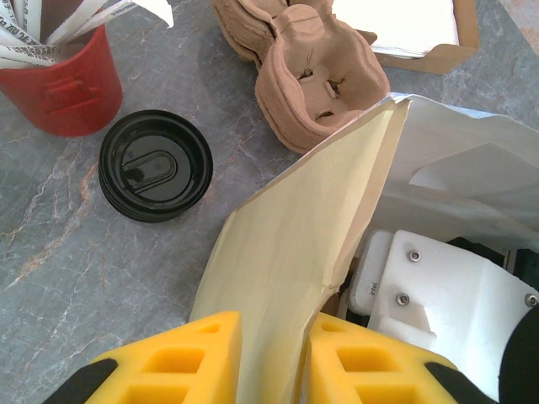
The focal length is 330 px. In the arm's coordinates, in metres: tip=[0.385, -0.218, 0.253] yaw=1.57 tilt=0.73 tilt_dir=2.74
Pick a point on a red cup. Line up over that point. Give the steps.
Red cup: pixel (72, 97)
Going straight down, the gripper lands at: (269, 325)
Error right in the picture ≈ -0.099 m
Error up in the picture ≈ 0.142 m
Picture right, in the arm's axes = (cos(yaw), sin(yaw)) = (cos(1.57), sin(1.57)) = (0.001, 1.000)
Picture up, in the arm's axes = (-sin(yaw), cos(yaw)) = (-1.000, 0.001)
Move = error right × picture right + error up × picture up = -0.099 × (0.001, 1.000) + 0.142 × (-1.000, 0.001) = (-0.142, -0.099) m
Target = tip + move = (0.385, -0.218) + (-0.142, -0.099) = (0.243, -0.317) m
Length of the move = √((-0.142)² + (-0.099)²) = 0.173 m
Lined up before the move (within 0.02 m)? 0.173 ≥ 0.02, so no
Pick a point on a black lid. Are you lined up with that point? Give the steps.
Black lid: pixel (156, 164)
Going straight down, the gripper lands at: (269, 325)
Error right in the picture ≈ -0.038 m
Error up in the picture ≈ 0.107 m
Picture right, in the arm's axes = (cos(yaw), sin(yaw)) = (cos(1.57), sin(1.57)) = (0.001, 1.000)
Picture up, in the arm's axes = (-sin(yaw), cos(yaw)) = (-1.000, 0.001)
Move = error right × picture right + error up × picture up = -0.038 × (0.001, 1.000) + 0.107 × (-1.000, 0.001) = (-0.107, -0.038) m
Target = tip + move = (0.385, -0.218) + (-0.107, -0.038) = (0.278, -0.256) m
Length of the move = √((-0.107)² + (-0.038)²) = 0.114 m
Lined up (within 0.02 m)? 0.114 ≥ 0.02, so no
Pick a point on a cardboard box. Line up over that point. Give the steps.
Cardboard box: pixel (446, 56)
Going straight down, the gripper lands at: (269, 325)
Error right in the picture ≈ 0.299 m
Error up in the picture ≈ 0.275 m
Picture right, in the arm's axes = (cos(yaw), sin(yaw)) = (cos(1.57), sin(1.57)) = (0.001, 1.000)
Picture up, in the arm's axes = (-sin(yaw), cos(yaw)) = (-1.000, 0.001)
Move = error right × picture right + error up × picture up = 0.299 × (0.001, 1.000) + 0.275 × (-1.000, 0.001) = (-0.275, 0.299) m
Target = tip + move = (0.385, -0.218) + (-0.275, 0.299) = (0.110, 0.081) m
Length of the move = √((-0.275)² + 0.299²) = 0.406 m
Lined up before the move (within 0.02 m)? 0.406 ≥ 0.02, so no
